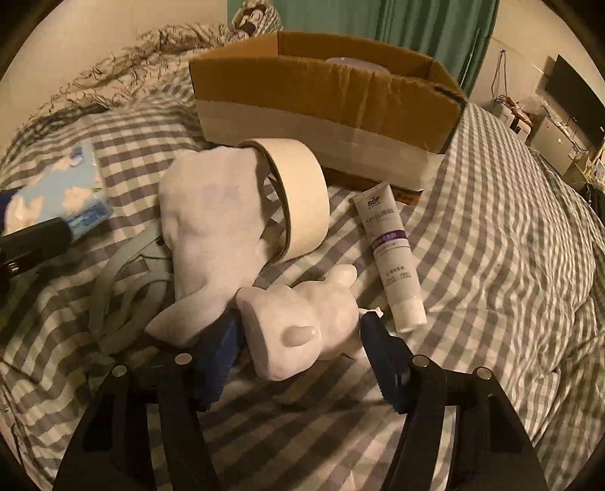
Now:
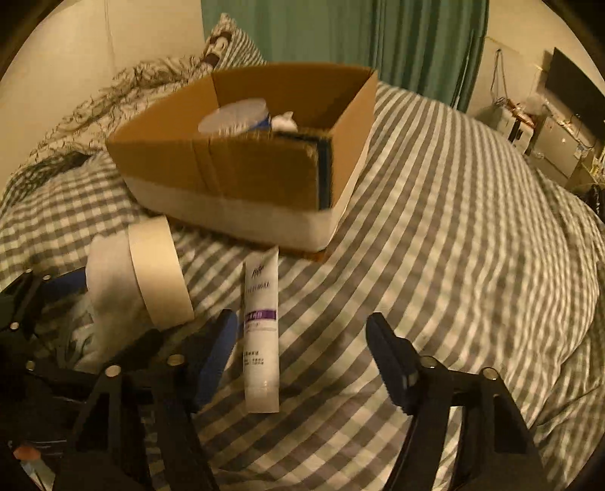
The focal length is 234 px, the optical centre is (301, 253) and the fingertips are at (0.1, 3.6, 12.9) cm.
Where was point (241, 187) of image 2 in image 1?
[384, 121]
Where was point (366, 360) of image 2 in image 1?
[469, 279]
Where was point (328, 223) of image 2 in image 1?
[435, 168]
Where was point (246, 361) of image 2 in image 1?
[391, 279]
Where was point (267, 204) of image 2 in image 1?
[402, 141]
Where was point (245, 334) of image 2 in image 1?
[379, 256]
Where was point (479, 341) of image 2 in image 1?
[526, 275]
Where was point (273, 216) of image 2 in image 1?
[399, 153]
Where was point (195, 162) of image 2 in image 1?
[345, 91]
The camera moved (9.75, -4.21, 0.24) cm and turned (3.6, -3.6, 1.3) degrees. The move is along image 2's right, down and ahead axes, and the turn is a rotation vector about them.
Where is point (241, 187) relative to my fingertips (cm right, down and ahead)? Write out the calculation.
Match in image 1: (384, 121)
Lens distortion: too large to triangulate
Estimated depth ≈ 13.1 cm
Right of the camera ≈ -3.6 cm
Down from the camera ≈ -3.9 cm
Offset = (right, down, depth) - fingertips = (-3.6, -3.9, 13.1) - (0.1, 3.6, 12.9) = (-3.7, -7.5, 0.2) cm
Is that point where the fingertips would close? no
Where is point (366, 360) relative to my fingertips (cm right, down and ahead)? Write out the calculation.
Match in image 1: (469, 279)
Lens distortion: too large to triangulate
Estimated depth ≈ 13.2 cm
Right of the camera ≈ 4.0 cm
Down from the camera ≈ 6.8 cm
Offset = (right, down, depth) - fingertips = (4.0, 6.8, 13.2) - (0.1, 3.6, 12.9) = (3.9, 3.2, 0.3) cm
Is that point where the fingertips would close? no
